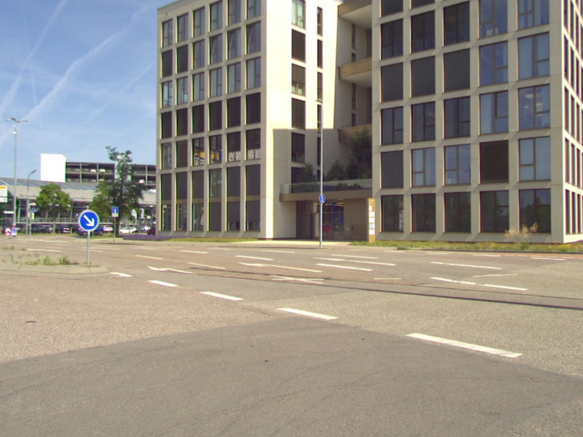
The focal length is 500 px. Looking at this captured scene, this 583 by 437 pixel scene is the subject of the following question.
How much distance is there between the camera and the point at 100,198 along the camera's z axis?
6413 centimetres

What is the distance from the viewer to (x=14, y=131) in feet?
199

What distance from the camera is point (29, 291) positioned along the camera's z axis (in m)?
12.1

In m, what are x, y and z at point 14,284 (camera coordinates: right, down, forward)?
(-8.09, 1.74, 13.40)

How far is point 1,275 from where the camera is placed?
52.7 ft

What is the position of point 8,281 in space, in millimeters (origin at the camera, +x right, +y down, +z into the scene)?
(-8814, 1765, 14282)

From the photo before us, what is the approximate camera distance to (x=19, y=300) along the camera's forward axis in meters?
10.4

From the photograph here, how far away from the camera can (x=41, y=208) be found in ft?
244

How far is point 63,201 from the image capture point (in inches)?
3015

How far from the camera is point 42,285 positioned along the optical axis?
13.2 metres

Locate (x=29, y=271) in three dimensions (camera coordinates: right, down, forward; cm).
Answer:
(-915, 166, 1592)

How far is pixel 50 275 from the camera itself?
50.9 feet
